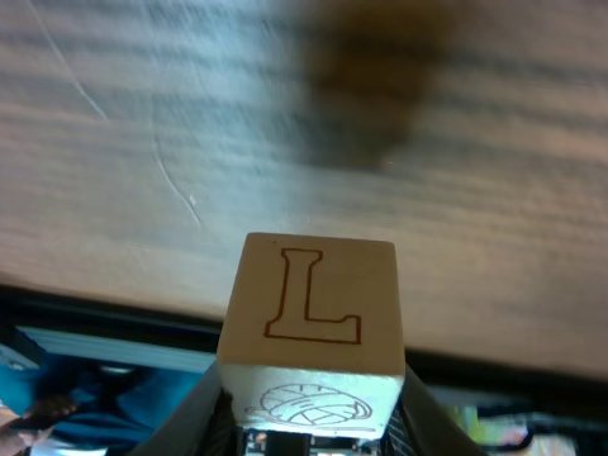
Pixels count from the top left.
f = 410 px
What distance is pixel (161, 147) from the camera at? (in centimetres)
10.2

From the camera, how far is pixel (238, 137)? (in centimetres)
9.6

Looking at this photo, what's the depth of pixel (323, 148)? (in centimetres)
9.7

